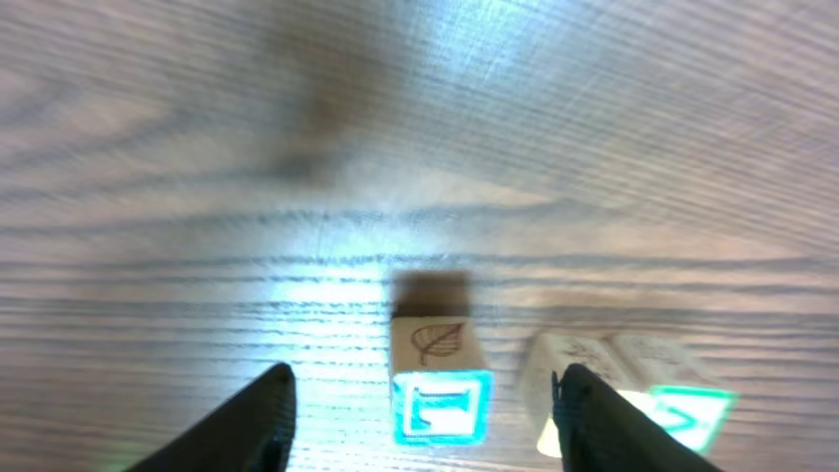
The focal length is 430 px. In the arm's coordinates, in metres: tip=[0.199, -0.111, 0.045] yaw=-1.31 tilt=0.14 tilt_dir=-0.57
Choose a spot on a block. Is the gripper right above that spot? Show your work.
Block: at (441, 375)
Going straight down, the gripper lands at: (402, 277)
Error right in the picture ≈ 0.009 m
Error up in the picture ≈ -0.019 m
Picture right, in the arm's axes = (cos(yaw), sin(yaw)) = (cos(-1.31), sin(-1.31)) = (0.258, -0.966)
Picture up, in the arm's axes = (-sin(yaw), cos(yaw)) = (0.966, 0.258)
Move = error right · picture right + error up · picture up = 0.009 · (0.258, -0.966) + (-0.019) · (0.966, 0.258) = (-0.016, -0.014) m
Target = tip + move = (0.199, -0.111) + (-0.016, -0.014) = (0.183, -0.125) m
Distance to move = √((-0.016)² + (-0.014)²) = 0.021 m
Lined up (within 0.02 m)? 0.021 ≥ 0.02, so no
